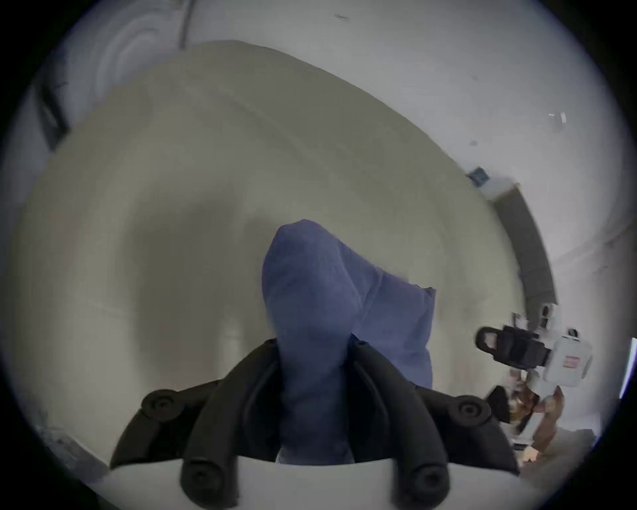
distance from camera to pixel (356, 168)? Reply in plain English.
I'd estimate 295 millimeters.
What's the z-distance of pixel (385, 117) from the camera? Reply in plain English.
533 millimeters from the camera.
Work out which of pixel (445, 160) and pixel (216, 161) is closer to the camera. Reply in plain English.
Looks like pixel (216, 161).
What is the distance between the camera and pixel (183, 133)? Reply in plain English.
Approximately 182 millimeters.
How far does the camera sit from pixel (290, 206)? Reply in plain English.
It's 215 millimeters away.
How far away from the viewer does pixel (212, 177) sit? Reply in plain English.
Roughly 185 millimeters.
